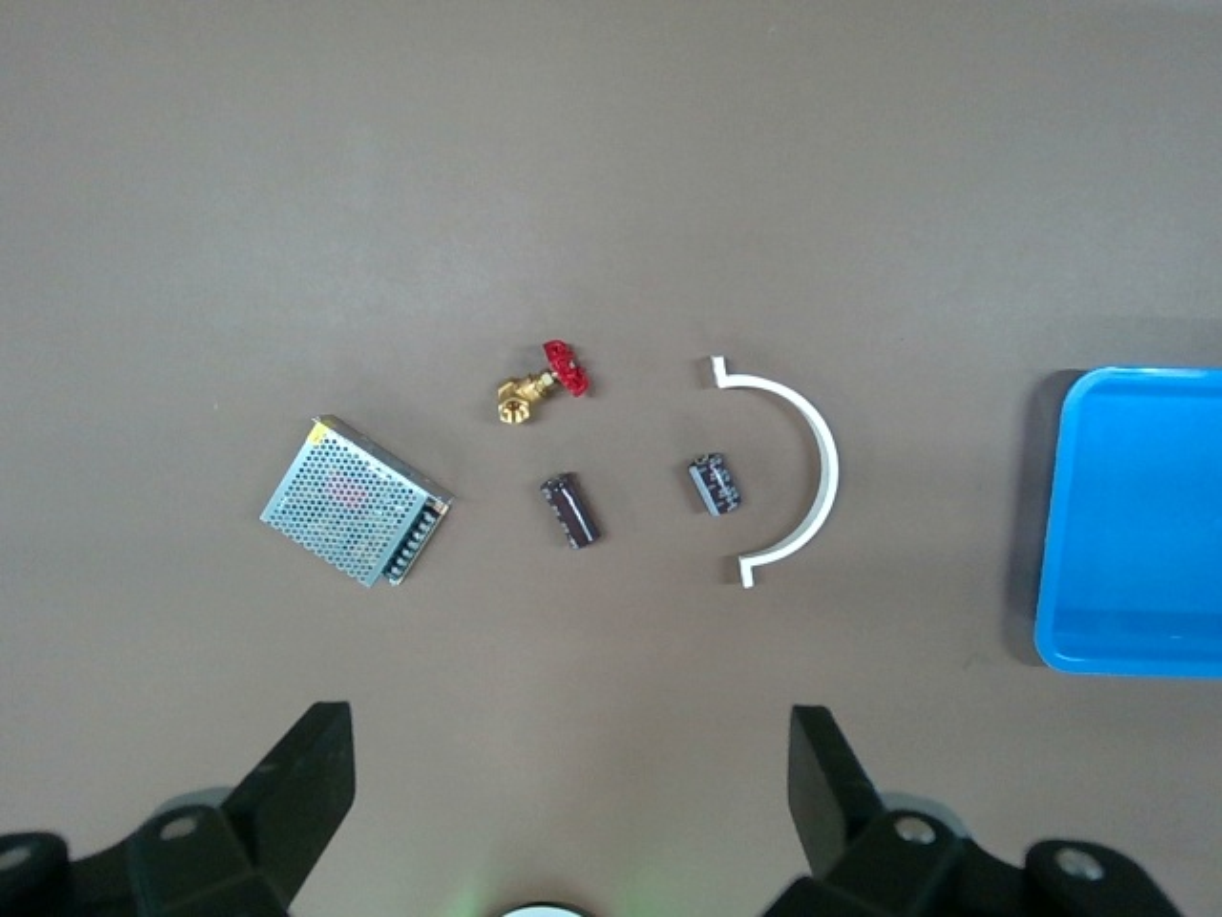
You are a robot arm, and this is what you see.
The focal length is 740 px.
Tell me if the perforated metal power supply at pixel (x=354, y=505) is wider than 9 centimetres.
yes
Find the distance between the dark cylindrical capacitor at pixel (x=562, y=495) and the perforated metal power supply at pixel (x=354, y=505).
17.4 centimetres
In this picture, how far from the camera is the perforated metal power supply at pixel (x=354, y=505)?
61.9 centimetres
